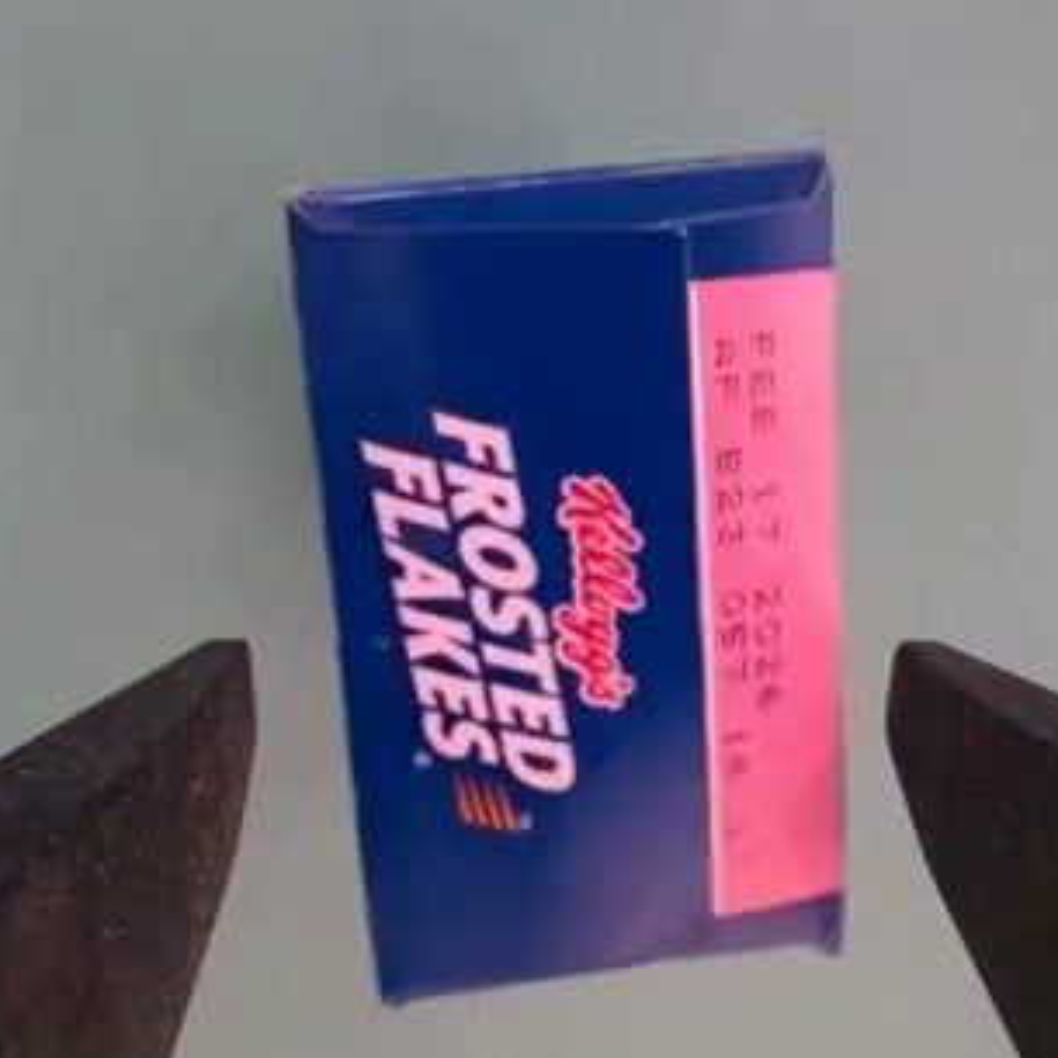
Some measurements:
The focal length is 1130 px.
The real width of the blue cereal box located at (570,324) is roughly 4.3 cm.
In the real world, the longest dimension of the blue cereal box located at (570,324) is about 6.9 cm.
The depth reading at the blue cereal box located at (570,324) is 8.9 cm.
